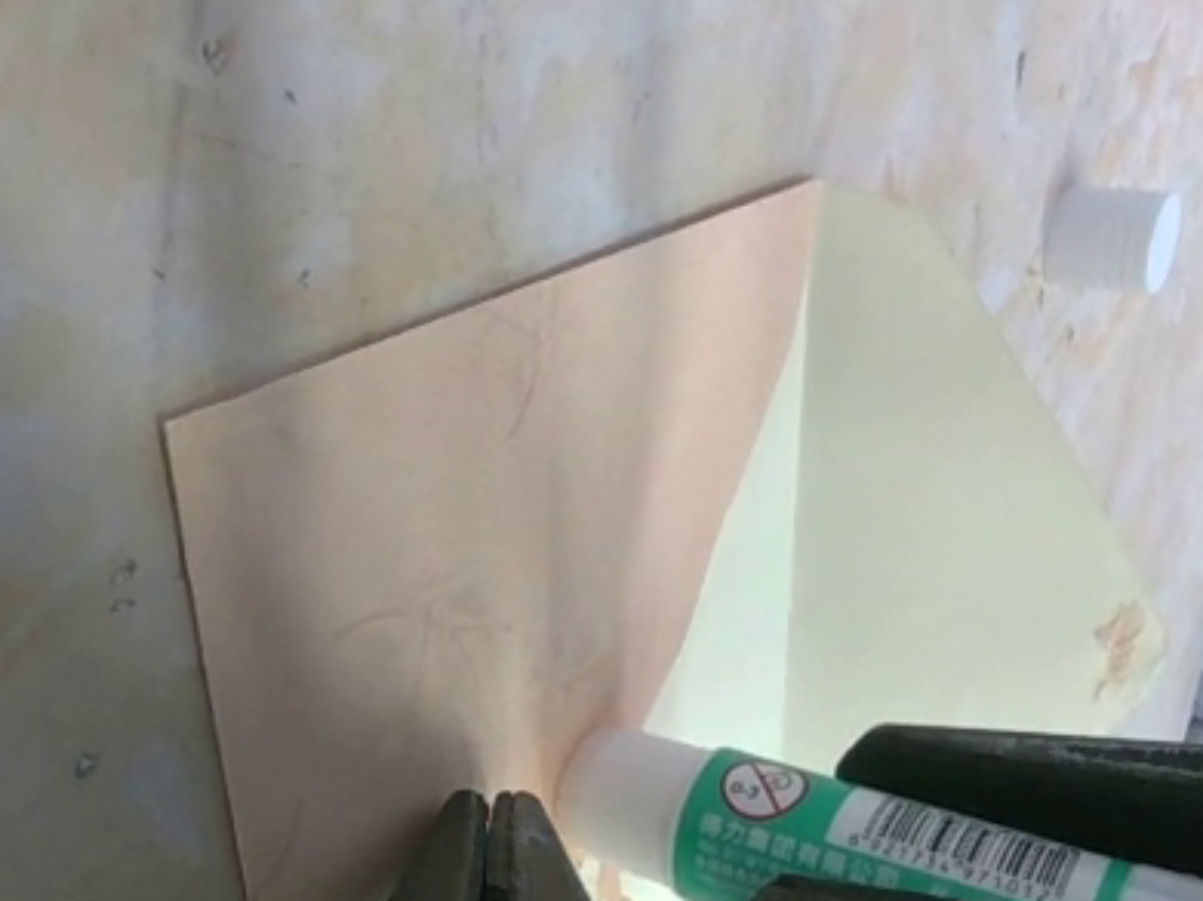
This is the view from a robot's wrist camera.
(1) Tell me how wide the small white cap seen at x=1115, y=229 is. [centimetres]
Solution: Around 2.4 cm
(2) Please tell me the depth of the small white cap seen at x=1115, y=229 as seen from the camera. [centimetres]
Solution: Around 26.1 cm
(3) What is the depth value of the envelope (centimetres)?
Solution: Around 17.7 cm
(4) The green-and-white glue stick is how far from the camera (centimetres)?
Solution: Around 15.4 cm
